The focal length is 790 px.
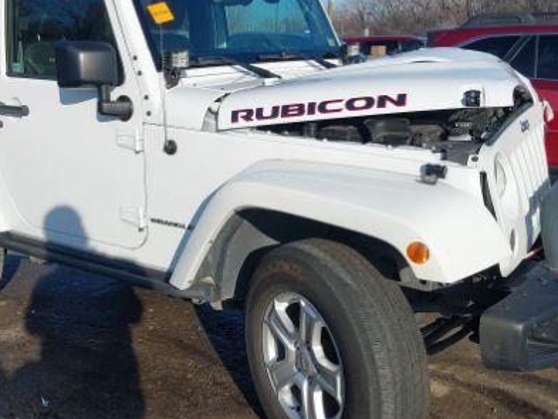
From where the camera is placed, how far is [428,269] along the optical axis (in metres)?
2.72

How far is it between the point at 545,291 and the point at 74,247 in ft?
7.78

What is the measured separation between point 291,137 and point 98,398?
1.67m

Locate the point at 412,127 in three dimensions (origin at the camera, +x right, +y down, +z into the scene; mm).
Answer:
(591, -365, 3521)

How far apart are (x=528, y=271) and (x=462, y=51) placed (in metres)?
1.54

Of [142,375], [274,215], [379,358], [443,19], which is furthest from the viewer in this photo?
[443,19]

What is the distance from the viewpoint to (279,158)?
3274 millimetres

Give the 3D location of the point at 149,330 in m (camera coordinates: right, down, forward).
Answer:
(-0.79, 0.74, 4.79)

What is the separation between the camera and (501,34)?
300 inches

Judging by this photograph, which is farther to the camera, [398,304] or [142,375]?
[142,375]

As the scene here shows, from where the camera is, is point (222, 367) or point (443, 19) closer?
point (222, 367)

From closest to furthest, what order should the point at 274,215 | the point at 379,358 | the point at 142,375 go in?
the point at 379,358 < the point at 274,215 < the point at 142,375

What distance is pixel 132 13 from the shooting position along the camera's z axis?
3.68m

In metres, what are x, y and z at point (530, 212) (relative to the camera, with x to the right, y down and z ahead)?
(1.07, 0.01, 3.41)

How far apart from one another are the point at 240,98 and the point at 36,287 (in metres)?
2.94

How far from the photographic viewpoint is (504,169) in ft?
10.6

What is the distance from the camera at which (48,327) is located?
4.83m

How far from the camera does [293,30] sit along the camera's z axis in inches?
181

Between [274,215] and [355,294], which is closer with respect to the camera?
[355,294]

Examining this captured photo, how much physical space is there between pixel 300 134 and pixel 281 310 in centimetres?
77

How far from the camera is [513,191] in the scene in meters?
3.26

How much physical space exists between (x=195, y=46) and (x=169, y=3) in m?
0.24

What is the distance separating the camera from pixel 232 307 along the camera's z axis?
3737mm
